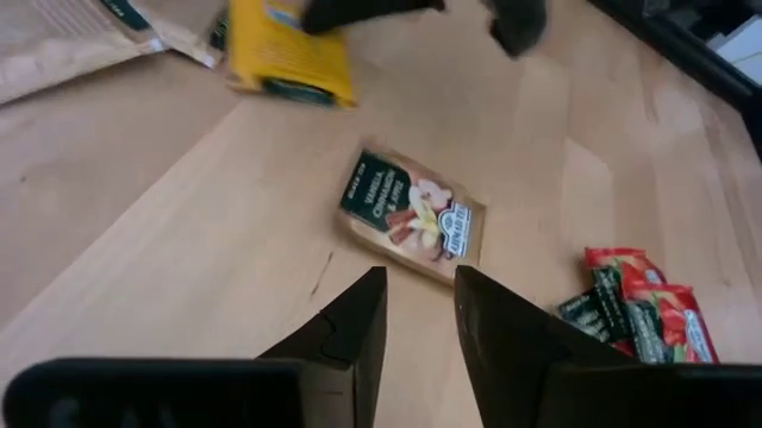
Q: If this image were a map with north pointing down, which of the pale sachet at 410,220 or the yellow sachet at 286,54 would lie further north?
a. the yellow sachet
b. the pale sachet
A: b
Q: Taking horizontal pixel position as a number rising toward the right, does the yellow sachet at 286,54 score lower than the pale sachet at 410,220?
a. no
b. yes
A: b
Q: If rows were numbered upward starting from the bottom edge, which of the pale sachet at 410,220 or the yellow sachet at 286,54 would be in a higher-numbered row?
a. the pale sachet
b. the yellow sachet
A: b
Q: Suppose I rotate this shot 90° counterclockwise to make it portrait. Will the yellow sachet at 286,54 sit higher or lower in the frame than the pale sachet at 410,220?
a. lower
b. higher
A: a
